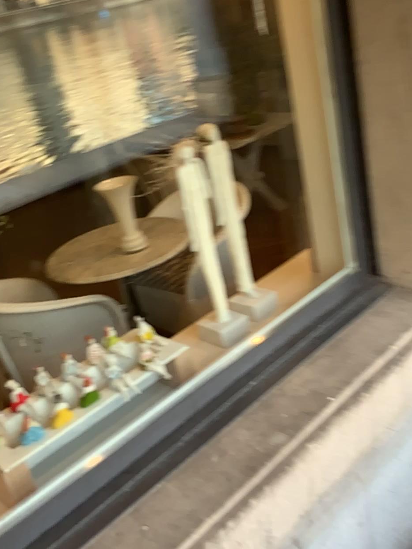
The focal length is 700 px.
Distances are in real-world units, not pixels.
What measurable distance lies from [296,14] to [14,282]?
5.69ft

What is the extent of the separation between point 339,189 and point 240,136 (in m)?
2.68

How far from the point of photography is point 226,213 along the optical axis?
6.05 feet

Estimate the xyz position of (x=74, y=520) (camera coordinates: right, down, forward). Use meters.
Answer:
(-0.23, 0.44, 1.27)

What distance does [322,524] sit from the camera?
4.69ft

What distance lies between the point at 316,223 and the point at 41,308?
3.89 feet

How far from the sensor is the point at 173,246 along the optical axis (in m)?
3.06

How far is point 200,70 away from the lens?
443 centimetres

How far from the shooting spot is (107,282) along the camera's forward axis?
2.95 metres

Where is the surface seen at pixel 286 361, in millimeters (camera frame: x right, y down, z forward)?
(184, 201, 1603)

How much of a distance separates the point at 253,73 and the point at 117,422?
10.4ft

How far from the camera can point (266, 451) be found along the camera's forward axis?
4.46 ft

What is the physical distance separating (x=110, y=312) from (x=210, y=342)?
1.08 meters

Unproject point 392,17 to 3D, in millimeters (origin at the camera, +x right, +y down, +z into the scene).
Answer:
(410, -565, 1511)

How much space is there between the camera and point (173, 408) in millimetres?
1460

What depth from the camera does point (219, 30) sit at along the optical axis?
4.23 meters

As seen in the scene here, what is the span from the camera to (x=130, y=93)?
453 cm

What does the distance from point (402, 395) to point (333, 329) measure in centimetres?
23
